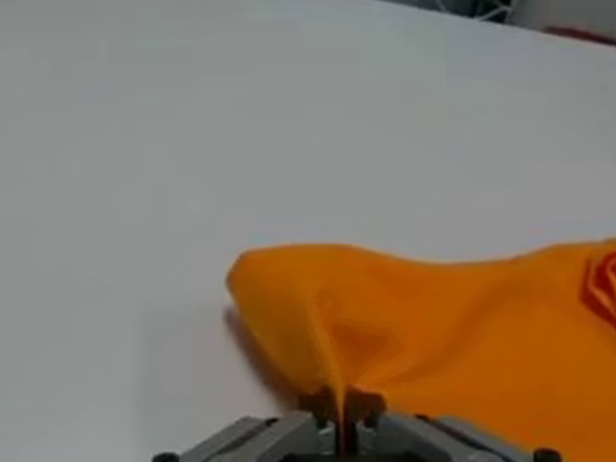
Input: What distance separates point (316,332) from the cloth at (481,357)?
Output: Taking depth into account, point (316,332) and the cloth at (481,357) are 83 mm apart.
